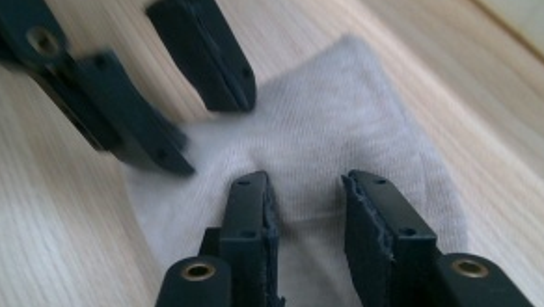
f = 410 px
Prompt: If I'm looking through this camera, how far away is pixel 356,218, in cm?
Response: 8.3 centimetres

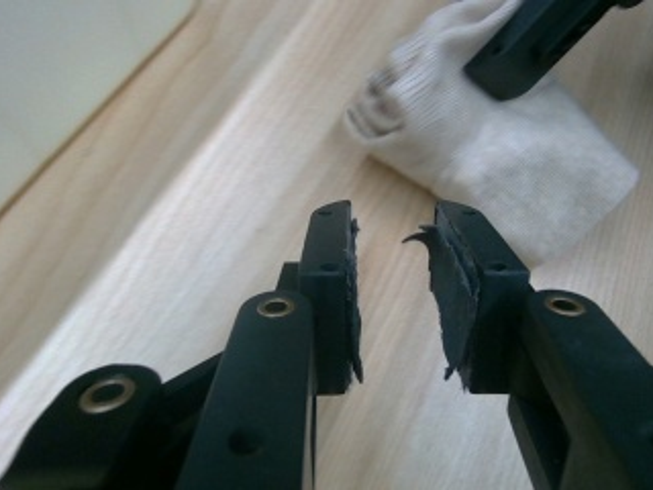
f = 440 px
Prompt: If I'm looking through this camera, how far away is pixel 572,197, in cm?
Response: 14.6 centimetres

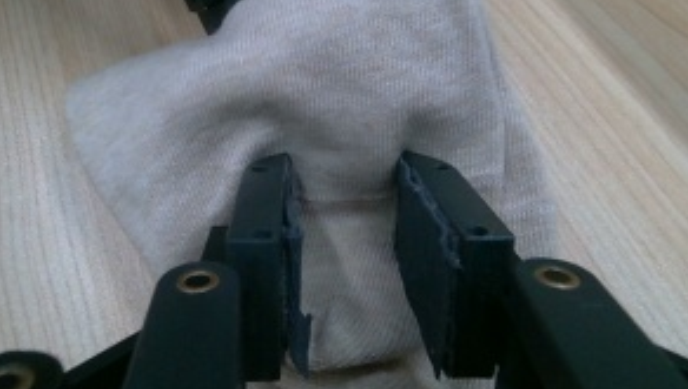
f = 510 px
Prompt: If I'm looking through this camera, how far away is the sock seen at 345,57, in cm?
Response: 8.0 centimetres

